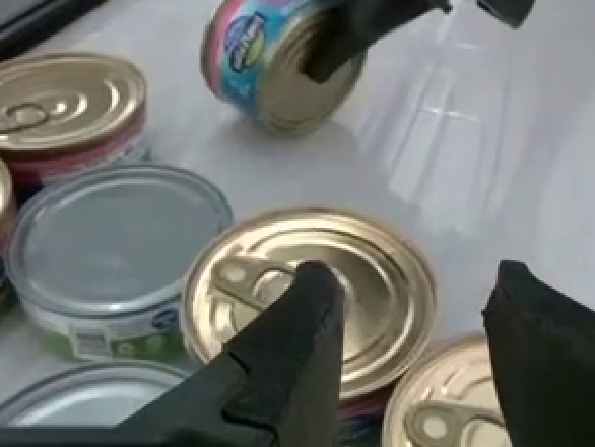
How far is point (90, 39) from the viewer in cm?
45.1

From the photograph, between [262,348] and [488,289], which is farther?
[488,289]

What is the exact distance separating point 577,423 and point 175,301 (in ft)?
0.608

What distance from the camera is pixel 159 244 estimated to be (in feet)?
0.853

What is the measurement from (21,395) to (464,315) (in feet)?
0.544

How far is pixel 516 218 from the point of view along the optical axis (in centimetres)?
31.5

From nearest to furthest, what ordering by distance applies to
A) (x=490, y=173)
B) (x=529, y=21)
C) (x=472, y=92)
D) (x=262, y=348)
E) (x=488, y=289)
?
(x=262, y=348) < (x=488, y=289) < (x=490, y=173) < (x=472, y=92) < (x=529, y=21)

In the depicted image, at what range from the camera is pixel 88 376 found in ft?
0.717

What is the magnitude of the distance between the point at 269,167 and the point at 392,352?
16.1cm

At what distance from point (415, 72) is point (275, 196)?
152 millimetres

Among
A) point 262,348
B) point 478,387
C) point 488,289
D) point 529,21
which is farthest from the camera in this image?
point 529,21

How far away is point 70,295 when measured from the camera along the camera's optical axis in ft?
0.797

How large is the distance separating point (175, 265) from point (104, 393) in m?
0.056

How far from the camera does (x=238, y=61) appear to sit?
32.2 cm

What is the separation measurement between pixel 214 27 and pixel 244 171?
75 mm

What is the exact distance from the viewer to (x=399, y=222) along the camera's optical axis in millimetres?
315

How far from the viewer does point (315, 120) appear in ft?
1.193

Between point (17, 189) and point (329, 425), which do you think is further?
point (17, 189)

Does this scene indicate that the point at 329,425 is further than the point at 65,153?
No

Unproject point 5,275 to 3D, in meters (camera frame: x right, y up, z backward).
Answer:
(-0.114, -0.020, -0.268)

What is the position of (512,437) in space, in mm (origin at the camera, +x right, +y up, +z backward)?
(31, -30, -92)

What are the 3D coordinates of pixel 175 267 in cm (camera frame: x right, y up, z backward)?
(-4.5, -1.6, -25.1)

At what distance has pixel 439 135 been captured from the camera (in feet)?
1.210
